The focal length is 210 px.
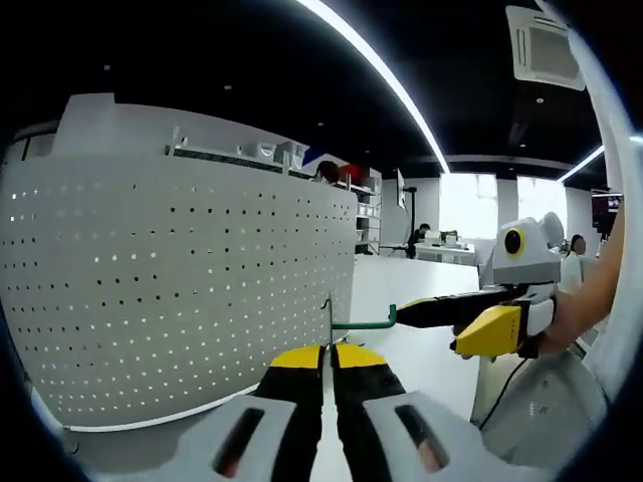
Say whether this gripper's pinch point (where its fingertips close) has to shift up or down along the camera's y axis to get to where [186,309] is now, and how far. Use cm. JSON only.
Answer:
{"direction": "down", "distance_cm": 3.1}

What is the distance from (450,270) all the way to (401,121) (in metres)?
2.90

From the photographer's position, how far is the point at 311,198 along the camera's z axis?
38.2 cm

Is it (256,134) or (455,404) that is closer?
(455,404)

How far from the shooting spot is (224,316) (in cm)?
26.7

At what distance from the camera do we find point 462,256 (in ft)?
9.94

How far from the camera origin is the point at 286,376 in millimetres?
72

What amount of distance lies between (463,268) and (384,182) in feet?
14.68

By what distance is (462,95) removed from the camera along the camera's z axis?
2002 mm

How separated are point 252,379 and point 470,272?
1576 millimetres

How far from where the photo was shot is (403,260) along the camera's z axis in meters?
1.84

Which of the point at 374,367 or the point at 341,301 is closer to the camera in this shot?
the point at 374,367

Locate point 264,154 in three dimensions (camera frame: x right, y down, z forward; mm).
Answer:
(-763, -1168, 2468)

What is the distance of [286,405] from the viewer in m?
0.05

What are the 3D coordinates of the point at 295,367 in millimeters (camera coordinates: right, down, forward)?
(-12, 52, 80)

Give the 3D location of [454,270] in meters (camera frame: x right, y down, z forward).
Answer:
(1.001, 0.192, 1.413)

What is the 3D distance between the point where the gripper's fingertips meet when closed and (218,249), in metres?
0.19

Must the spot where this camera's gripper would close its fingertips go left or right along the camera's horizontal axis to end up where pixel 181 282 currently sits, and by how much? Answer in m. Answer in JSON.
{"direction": "left", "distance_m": 0.174}

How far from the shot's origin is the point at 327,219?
42.2cm

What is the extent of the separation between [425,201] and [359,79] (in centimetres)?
388.5

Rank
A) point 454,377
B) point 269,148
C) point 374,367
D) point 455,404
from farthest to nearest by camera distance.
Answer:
1. point 269,148
2. point 454,377
3. point 455,404
4. point 374,367

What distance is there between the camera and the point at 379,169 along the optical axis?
516.1 centimetres

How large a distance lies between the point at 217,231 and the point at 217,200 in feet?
0.13

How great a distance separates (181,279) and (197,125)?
289.0 centimetres

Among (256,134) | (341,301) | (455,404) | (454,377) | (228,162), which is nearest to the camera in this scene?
(455,404)

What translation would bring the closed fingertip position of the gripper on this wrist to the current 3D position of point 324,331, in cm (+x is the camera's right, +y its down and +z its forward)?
(0.1, 14.3, 32.8)
